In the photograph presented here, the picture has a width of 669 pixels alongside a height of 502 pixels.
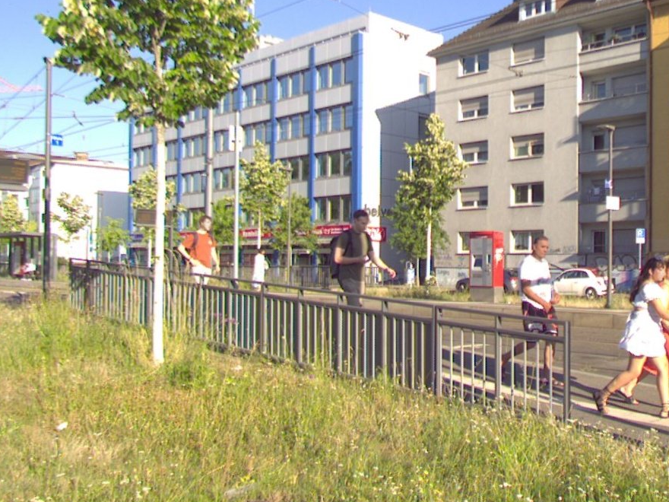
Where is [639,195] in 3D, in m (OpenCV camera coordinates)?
(16.53, -2.92, 39.20)

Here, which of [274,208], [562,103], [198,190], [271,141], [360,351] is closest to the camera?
[360,351]

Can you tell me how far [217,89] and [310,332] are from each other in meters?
2.72

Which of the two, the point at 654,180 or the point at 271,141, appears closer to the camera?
the point at 654,180

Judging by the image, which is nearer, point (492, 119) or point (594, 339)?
point (594, 339)

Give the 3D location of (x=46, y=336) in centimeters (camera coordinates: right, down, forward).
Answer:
(-369, 108, 1057)

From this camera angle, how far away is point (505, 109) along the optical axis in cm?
4468

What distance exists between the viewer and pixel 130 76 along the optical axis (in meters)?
7.87

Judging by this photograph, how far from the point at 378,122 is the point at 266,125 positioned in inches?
478

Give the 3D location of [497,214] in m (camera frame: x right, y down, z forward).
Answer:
(9.94, -2.15, 45.18)

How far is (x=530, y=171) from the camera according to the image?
142 ft

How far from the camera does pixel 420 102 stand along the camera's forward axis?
59.2 metres

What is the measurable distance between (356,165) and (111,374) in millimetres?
47216

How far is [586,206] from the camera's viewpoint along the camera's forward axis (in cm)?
4041

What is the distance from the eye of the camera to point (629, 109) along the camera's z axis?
38436 millimetres

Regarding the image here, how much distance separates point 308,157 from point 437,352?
53.0 meters

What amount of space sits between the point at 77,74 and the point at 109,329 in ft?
12.2

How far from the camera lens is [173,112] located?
8216mm

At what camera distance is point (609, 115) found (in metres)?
39.4

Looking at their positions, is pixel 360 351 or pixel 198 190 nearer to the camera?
pixel 360 351

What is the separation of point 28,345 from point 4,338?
2.13 metres

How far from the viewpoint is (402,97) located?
57.9m

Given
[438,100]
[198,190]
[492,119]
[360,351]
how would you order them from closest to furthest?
[360,351]
[492,119]
[438,100]
[198,190]
